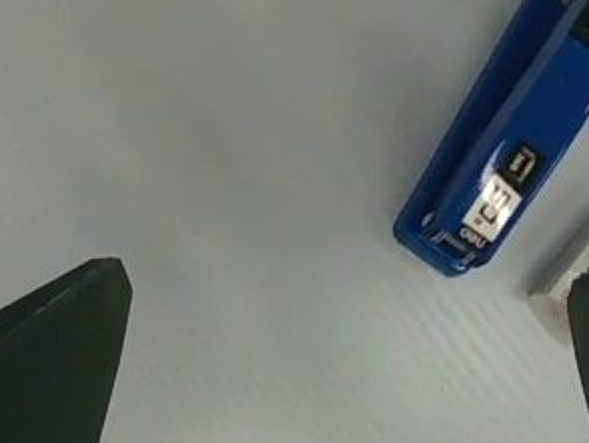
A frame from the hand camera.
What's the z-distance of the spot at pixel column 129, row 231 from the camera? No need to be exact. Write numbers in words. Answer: Two hundred sixty-eight millimetres.
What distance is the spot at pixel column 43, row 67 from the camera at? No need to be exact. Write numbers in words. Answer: Two hundred sixty-six millimetres.
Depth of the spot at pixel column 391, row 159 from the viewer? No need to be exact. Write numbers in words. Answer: Two hundred ninety-three millimetres.
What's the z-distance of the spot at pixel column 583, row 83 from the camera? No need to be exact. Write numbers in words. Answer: Two hundred fifty-nine millimetres.
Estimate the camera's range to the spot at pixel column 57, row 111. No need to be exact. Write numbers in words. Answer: Two hundred sixty-six millimetres.
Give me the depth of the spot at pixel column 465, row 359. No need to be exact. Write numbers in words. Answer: Two hundred ninety-two millimetres.
